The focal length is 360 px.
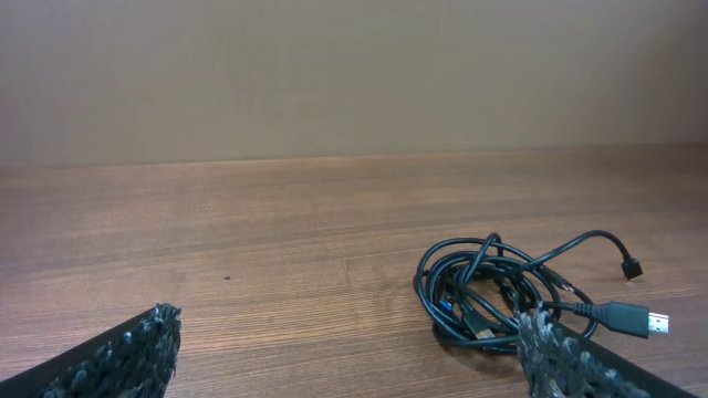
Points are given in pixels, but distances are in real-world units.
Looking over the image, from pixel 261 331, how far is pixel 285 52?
0.412 meters

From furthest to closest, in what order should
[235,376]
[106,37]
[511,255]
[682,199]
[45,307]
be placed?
[682,199] > [106,37] > [511,255] > [45,307] > [235,376]

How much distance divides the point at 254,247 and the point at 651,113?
80.5 cm

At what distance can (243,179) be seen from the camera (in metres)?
0.547

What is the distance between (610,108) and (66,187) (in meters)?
0.940

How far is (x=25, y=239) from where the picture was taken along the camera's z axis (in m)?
0.401

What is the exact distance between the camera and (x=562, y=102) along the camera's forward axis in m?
0.665

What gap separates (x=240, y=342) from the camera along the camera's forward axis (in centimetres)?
29.4

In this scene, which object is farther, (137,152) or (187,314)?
(137,152)

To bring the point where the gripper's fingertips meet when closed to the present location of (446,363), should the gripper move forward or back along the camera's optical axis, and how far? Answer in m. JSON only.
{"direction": "forward", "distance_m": 0.188}

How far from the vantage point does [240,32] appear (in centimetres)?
51.8

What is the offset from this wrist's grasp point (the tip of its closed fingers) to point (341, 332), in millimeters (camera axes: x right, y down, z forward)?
(-11, 79, 211)

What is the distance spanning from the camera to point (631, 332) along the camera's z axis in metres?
0.242

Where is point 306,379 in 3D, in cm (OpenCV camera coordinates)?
(-3.6, 13.4, 26.7)

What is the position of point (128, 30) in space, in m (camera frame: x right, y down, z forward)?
(-0.313, -0.236, 0.491)

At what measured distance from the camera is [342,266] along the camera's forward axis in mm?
379

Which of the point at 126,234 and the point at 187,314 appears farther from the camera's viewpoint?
the point at 126,234

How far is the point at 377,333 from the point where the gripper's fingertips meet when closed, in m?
0.227

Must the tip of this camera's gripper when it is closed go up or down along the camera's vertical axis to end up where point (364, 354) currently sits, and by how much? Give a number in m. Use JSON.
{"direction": "down", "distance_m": 0.091}

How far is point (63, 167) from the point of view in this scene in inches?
22.01

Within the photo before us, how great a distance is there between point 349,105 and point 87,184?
41.0cm

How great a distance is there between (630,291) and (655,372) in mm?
98

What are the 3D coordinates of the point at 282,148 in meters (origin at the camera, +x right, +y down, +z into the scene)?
(-0.124, -0.088, 0.616)

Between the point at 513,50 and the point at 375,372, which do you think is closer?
the point at 375,372

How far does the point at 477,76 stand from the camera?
2.012 ft

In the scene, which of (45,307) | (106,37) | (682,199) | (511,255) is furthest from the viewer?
(682,199)

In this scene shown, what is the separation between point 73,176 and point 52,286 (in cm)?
26.6
